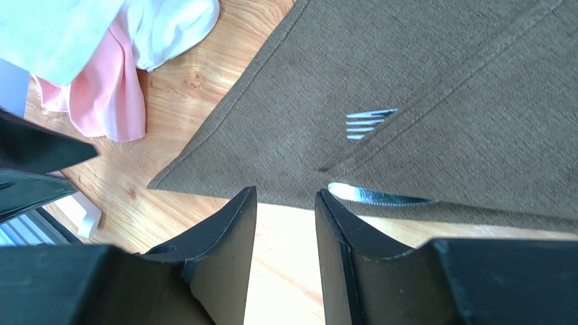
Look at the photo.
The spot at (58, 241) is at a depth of 47.0 centimetres.
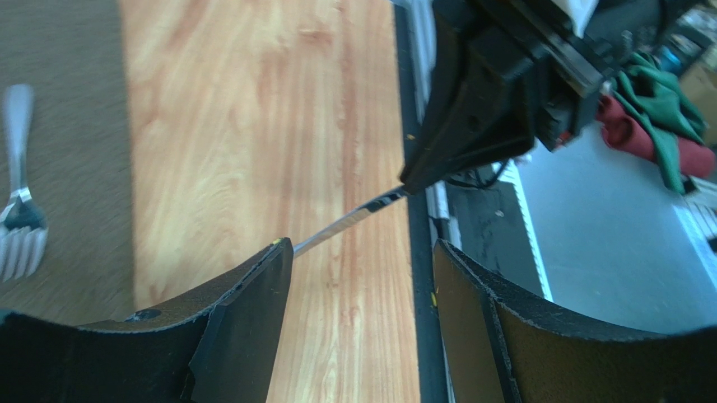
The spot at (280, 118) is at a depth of 37.0 centimetres.
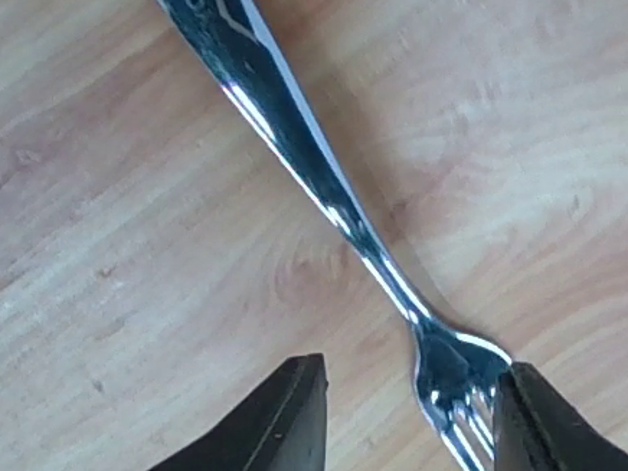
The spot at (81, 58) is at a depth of 17.0 centimetres.
